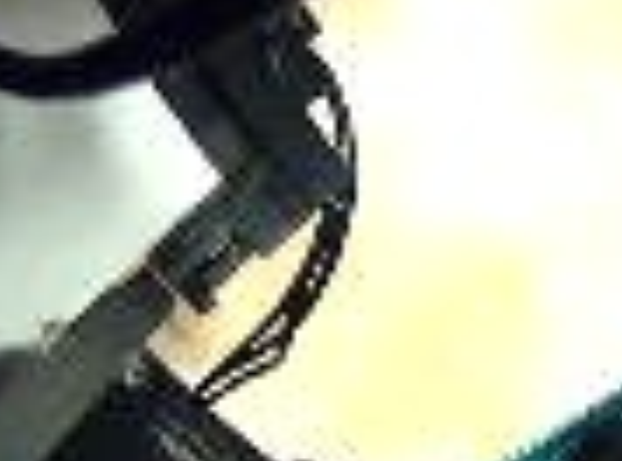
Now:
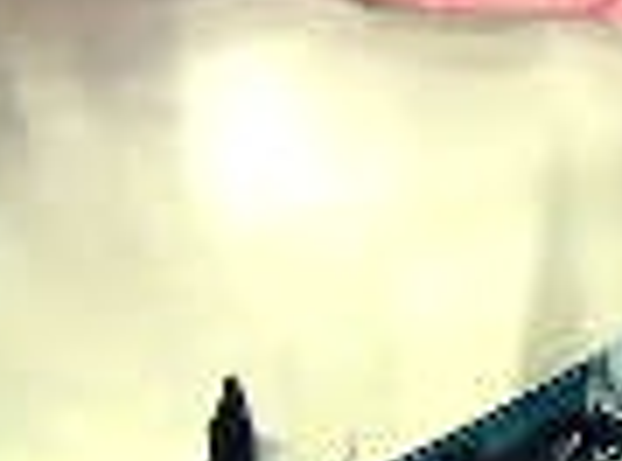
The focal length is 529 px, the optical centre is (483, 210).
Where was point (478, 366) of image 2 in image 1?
[621, 304]
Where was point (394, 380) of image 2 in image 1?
[490, 339]
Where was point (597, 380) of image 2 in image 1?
out of view
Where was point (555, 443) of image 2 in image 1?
out of view
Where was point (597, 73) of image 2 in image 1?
out of view
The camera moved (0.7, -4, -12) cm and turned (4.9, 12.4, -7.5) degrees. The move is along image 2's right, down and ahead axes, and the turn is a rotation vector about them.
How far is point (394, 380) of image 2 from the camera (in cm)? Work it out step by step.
Match in image 1: (490, 339)
Lens distortion: too large to triangulate
Estimated depth ≈ 30.1 cm
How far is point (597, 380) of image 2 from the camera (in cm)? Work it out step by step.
Match in image 1: out of view, so can't triangulate
Estimated depth ≈ 52.8 cm
